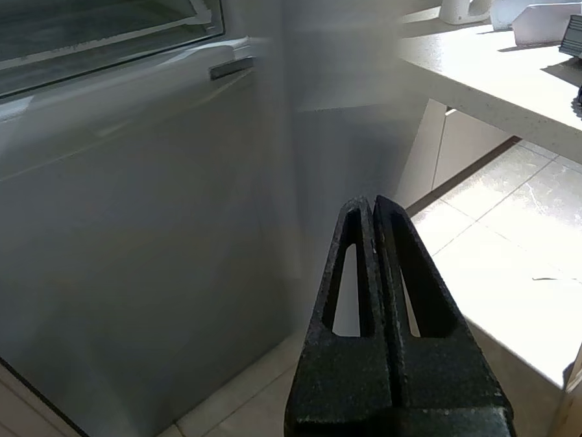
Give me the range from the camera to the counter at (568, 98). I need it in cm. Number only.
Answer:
47.2
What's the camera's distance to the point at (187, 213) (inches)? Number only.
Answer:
28.5
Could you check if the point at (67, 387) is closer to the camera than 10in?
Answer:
no
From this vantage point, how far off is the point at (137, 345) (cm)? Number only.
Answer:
80.9
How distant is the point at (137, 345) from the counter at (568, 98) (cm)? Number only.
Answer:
80.1
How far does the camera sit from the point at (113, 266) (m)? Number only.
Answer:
0.686
